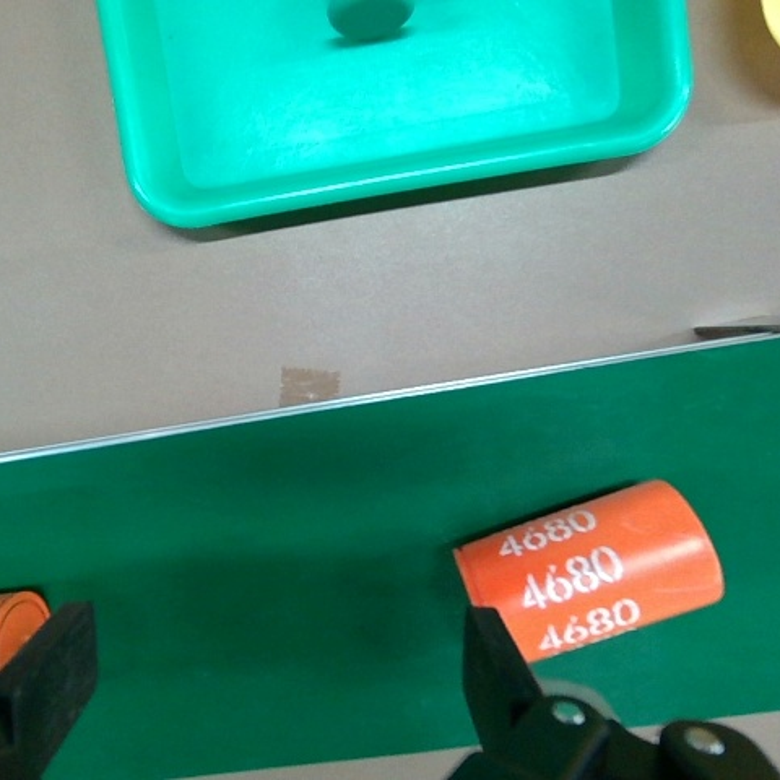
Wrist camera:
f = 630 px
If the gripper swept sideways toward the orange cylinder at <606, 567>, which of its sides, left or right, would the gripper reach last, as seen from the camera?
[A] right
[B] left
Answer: [A] right
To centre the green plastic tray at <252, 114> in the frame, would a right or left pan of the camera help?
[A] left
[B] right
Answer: [A] left
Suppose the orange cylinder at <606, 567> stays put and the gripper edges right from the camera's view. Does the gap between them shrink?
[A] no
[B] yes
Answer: [B] yes
